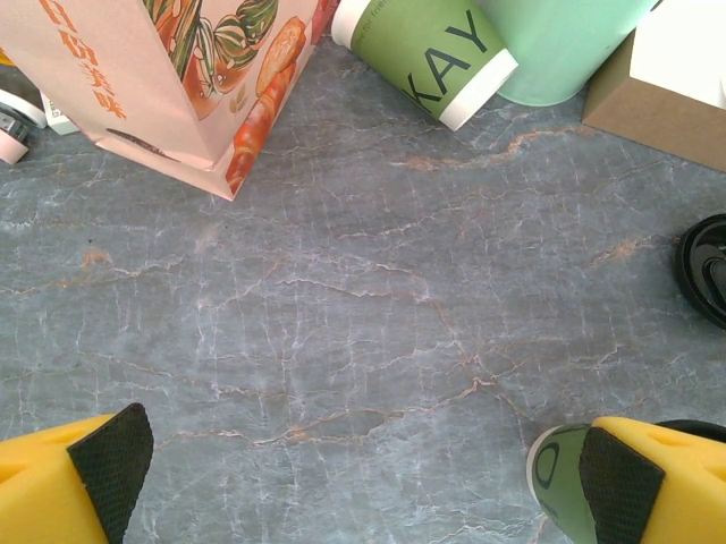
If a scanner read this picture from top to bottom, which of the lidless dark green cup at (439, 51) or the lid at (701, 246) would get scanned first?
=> The lidless dark green cup
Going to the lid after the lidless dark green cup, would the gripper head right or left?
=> Right
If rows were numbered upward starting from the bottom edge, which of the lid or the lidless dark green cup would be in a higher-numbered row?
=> The lidless dark green cup
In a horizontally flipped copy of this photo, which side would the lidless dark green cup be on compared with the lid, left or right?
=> Right
